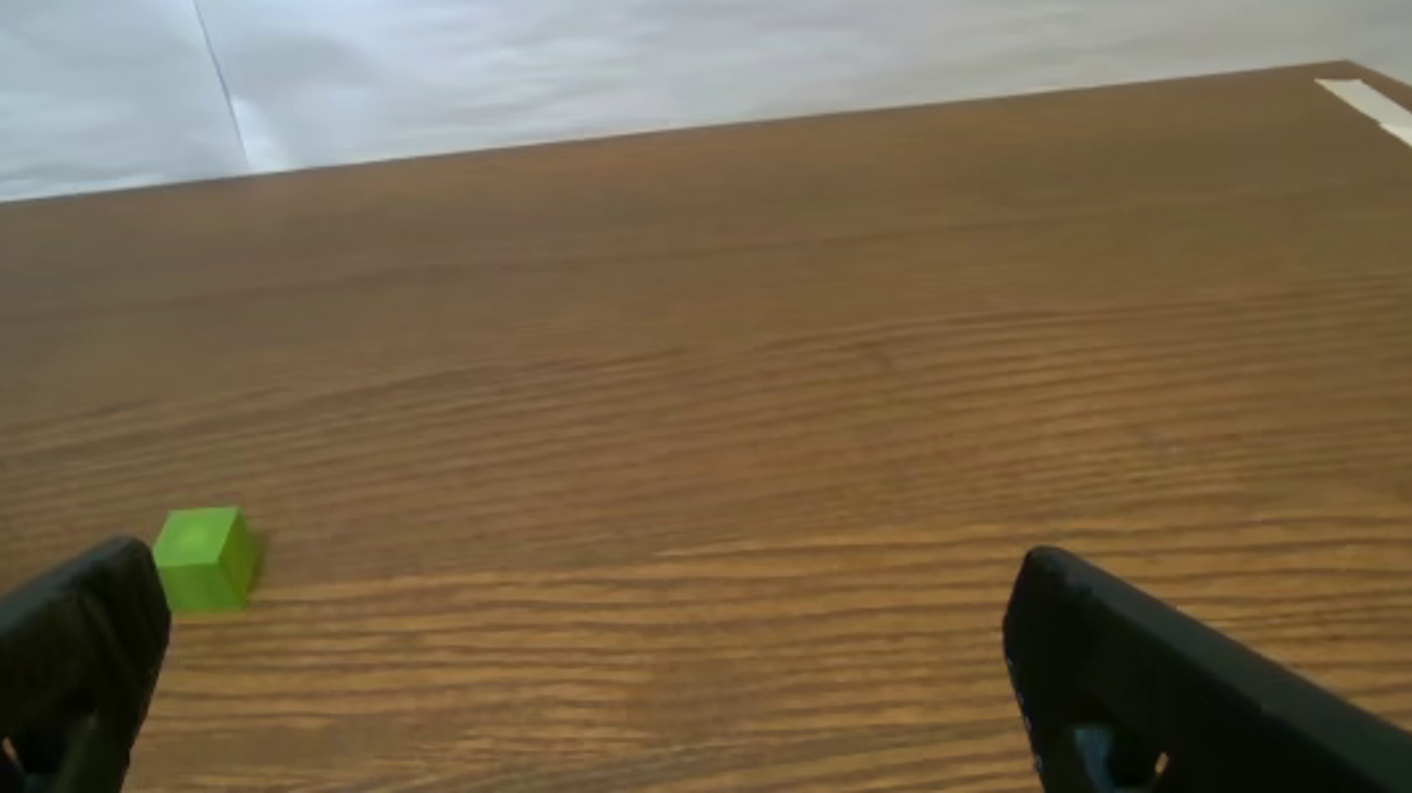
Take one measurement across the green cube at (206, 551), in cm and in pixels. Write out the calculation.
True size ≈ 3.6 cm
Edges: (206, 508), (206, 611)
Size in pixels = 611 − 508 = 103 px
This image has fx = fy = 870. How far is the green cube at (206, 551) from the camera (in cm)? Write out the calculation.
Depth = focal length × true size ÷ size in pixels = 870 × 3.6 ÷ 103 = 30.4 cm
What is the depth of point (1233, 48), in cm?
59.9
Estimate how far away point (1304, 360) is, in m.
0.36
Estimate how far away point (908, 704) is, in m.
0.26
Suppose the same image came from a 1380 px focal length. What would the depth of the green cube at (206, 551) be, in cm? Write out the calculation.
Depth = focal length × true size ÷ size in pixels = 1380 × 3.6 ÷ 103 = 48.2 cm
